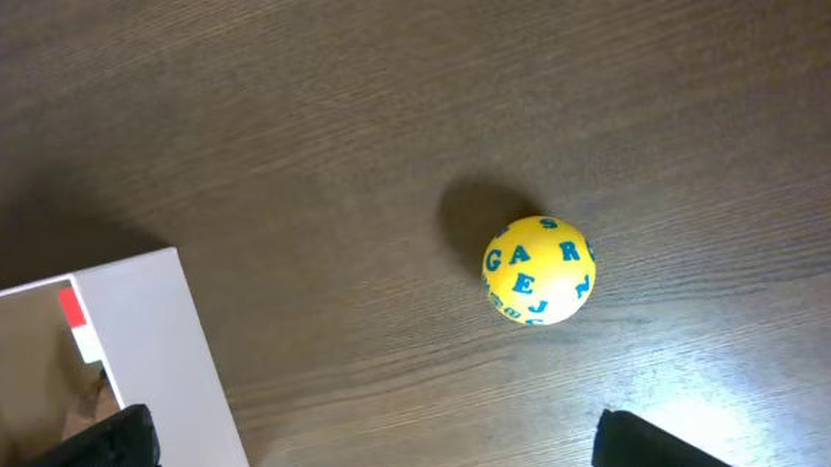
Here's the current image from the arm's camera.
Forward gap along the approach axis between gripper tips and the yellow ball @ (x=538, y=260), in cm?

16.6 cm

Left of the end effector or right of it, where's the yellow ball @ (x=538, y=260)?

Right

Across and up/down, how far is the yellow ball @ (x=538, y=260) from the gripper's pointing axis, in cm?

Right: 8.6 cm and down: 3.8 cm

